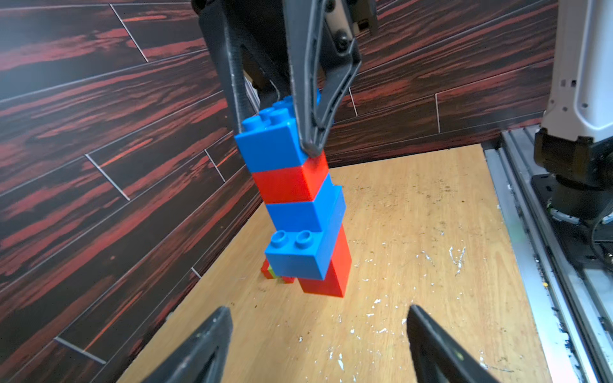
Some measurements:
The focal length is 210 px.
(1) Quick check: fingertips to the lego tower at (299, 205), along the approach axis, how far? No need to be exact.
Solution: About 0.04m, forward only.
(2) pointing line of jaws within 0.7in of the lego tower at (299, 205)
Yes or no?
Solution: no
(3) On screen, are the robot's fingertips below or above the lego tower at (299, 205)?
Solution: The robot's fingertips appear below the lego tower at (299, 205) in the frame.
